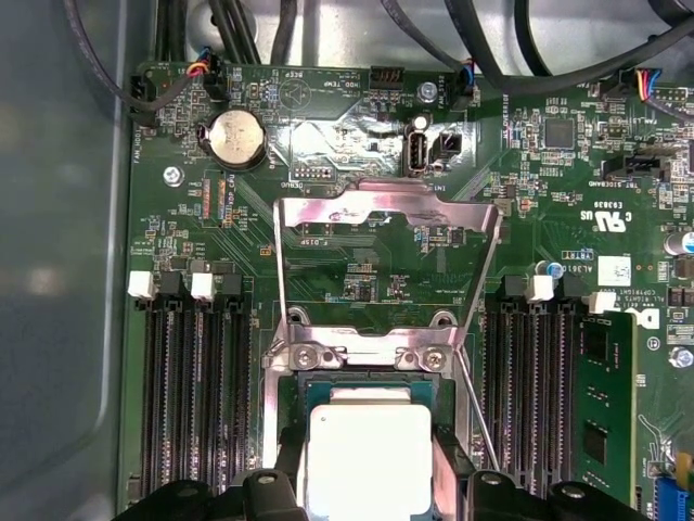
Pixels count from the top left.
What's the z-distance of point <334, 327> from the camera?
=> 0.155 meters.
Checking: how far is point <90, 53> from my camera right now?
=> 0.125 meters.
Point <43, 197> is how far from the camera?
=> 0.115 meters.
